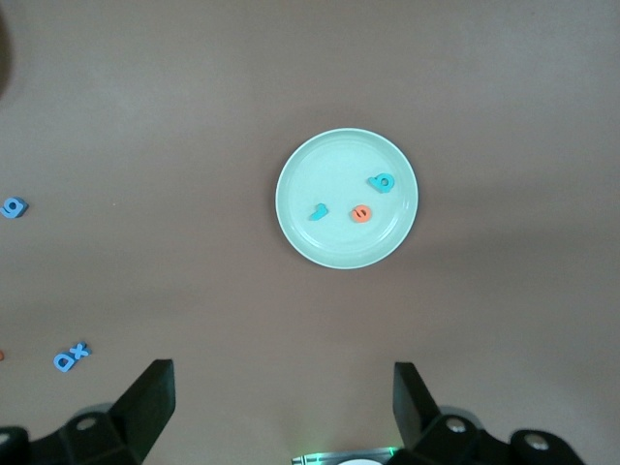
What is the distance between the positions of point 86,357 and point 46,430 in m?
0.173

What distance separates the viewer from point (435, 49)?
1.616 ft

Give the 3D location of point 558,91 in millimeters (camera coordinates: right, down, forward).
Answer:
(335, -194, 506)

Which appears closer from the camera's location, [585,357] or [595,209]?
[595,209]

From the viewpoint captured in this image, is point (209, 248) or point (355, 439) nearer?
point (209, 248)

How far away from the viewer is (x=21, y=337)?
1.985 ft

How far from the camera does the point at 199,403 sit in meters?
0.639

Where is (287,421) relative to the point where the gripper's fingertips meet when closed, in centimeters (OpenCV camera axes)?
(-3.3, 26.7, 48.5)

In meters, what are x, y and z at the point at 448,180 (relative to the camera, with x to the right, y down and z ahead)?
(0.195, -0.077, 0.539)

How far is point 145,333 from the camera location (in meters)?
0.603

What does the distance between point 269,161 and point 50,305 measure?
1.379 ft

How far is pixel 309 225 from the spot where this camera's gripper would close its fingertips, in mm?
395

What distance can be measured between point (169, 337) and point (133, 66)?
407 mm

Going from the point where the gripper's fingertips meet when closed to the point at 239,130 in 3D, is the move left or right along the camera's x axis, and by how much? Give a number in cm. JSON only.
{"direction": "left", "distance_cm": 9.0}

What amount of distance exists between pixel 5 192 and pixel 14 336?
239 millimetres

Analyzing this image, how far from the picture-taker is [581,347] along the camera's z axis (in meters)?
0.610

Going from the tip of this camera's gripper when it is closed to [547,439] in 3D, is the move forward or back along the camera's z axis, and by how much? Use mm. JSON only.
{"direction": "back", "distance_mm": 69}

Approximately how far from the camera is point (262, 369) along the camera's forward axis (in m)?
0.621

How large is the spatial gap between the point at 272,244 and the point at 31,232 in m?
0.363

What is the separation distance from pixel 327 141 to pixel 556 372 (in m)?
0.540

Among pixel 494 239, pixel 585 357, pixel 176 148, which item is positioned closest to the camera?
pixel 176 148

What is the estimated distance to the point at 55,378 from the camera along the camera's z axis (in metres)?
0.625

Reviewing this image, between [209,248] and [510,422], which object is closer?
[209,248]

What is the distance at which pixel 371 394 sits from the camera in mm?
634

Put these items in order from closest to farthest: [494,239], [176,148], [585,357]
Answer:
1. [176,148]
2. [494,239]
3. [585,357]

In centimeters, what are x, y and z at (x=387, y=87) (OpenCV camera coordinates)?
(10.2, -19.8, 50.5)

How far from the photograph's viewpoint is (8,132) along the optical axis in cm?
51.9
